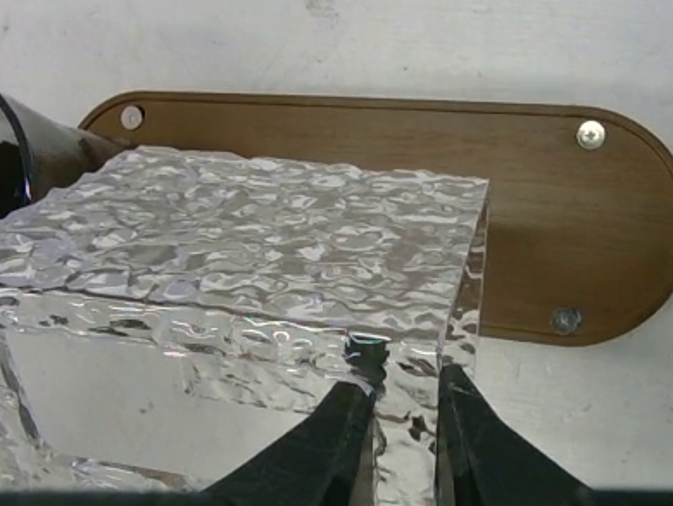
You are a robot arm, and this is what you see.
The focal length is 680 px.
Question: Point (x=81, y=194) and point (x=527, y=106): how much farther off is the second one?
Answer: 0.112 m, approximately.

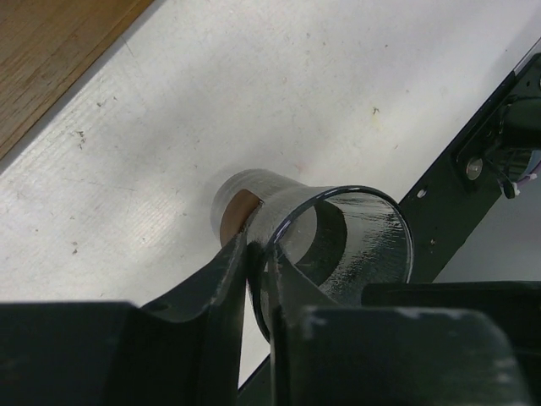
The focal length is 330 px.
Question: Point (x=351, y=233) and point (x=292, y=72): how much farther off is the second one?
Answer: 0.095 m, approximately.

